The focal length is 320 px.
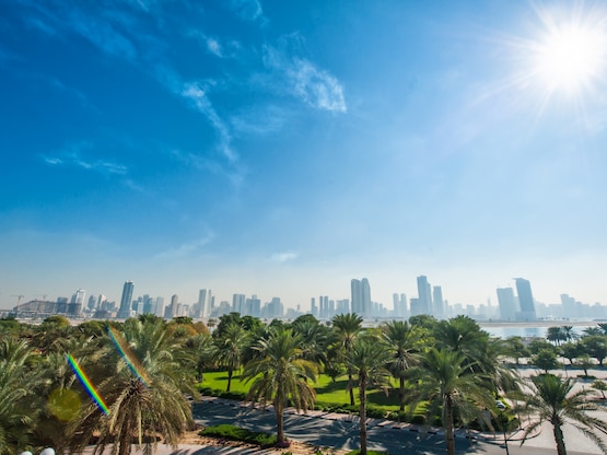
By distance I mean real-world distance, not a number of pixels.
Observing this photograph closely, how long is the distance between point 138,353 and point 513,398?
20102 mm

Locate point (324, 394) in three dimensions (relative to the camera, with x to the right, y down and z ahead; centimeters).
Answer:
(234, 1810, 3414)

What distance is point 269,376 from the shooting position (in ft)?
69.5

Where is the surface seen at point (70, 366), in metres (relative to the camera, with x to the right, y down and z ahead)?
(-13.32, 8.09, 18.95)

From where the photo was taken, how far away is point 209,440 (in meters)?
21.8

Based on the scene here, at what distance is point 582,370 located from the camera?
5942cm

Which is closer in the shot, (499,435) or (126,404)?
(126,404)

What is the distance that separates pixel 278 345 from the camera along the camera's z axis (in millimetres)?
21717

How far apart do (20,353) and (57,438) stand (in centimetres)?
1148

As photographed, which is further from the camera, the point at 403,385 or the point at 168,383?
the point at 403,385

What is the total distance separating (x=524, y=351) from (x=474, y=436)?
167ft

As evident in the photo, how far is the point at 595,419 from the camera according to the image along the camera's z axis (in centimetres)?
1511

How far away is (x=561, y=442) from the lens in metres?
15.7

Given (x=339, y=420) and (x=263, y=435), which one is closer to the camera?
(x=263, y=435)

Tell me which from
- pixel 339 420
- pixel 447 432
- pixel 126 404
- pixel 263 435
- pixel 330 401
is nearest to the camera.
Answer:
pixel 126 404

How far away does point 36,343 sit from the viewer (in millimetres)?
36630

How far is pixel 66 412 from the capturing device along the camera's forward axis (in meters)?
16.4

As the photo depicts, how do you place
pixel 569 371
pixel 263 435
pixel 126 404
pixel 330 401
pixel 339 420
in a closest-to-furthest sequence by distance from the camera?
pixel 126 404 → pixel 263 435 → pixel 339 420 → pixel 330 401 → pixel 569 371

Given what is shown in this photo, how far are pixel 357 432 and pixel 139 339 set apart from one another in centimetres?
1698

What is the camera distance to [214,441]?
21.6 metres

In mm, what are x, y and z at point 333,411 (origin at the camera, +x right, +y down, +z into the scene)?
(2675, 16301, 27807)

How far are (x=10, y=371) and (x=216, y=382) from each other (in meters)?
31.3

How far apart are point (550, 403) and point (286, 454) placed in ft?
48.1
